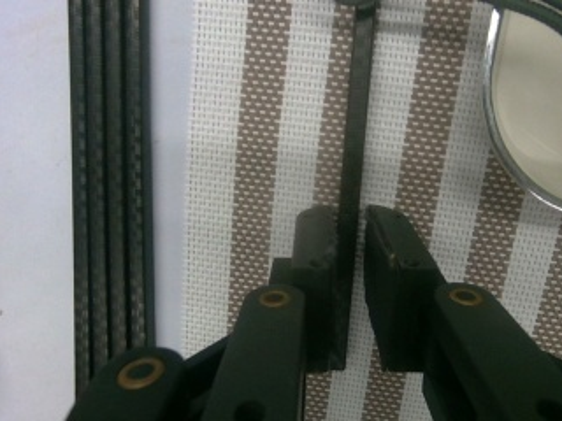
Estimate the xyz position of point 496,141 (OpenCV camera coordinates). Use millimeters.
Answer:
(46, -15, 78)

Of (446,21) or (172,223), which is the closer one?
(446,21)

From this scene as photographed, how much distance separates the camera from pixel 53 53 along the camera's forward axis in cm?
11.2

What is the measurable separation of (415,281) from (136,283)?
85 millimetres

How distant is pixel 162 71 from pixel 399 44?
0.210 feet

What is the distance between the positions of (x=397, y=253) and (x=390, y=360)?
0.022m

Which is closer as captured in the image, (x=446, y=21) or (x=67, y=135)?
(x=446, y=21)

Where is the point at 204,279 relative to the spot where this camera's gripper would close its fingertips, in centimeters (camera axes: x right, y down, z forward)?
(-4.2, 1.4, 0.8)

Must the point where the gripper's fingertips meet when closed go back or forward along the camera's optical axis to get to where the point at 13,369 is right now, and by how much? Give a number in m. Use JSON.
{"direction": "forward", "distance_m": 0.027}

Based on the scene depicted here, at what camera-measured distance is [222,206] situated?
11.3 centimetres

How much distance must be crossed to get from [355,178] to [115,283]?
0.257 feet

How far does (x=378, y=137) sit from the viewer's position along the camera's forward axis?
0.101m

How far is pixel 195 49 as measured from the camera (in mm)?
105

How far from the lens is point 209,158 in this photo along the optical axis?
4.35 inches

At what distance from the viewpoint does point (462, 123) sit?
9.7cm

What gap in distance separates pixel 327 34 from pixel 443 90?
3.3cm

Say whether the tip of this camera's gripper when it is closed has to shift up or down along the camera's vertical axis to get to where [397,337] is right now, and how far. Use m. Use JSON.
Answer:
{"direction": "down", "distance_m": 0.018}

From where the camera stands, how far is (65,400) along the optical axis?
0.137 m

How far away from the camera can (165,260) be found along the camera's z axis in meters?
0.120

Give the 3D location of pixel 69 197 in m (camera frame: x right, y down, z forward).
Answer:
(-0.063, -0.004, 0.121)

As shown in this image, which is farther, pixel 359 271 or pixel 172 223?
pixel 172 223

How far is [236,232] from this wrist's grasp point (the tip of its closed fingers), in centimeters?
3.2

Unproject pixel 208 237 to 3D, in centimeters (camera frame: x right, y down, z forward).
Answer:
(-2.1, 0.8, 11.6)

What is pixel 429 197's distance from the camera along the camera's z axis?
0.102m

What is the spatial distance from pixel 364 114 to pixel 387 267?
0.046m
